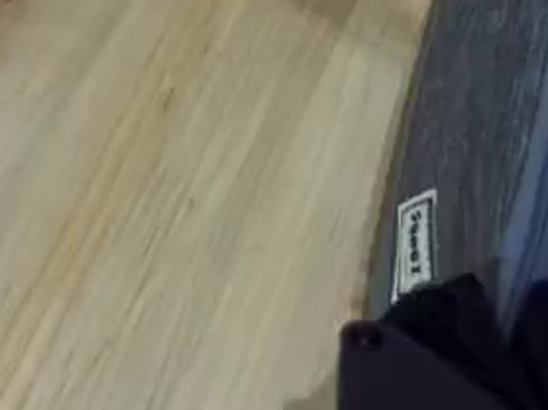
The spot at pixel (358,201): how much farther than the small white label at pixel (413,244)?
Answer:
64 millimetres.
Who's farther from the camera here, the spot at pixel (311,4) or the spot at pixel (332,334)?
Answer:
The spot at pixel (311,4) lies farther out.
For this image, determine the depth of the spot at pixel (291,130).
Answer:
Close to 302 millimetres.
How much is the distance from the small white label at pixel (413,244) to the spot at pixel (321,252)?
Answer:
59 millimetres or so.
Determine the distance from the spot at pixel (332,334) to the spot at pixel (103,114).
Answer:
The distance is about 131 millimetres.
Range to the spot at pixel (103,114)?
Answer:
303 millimetres or so.
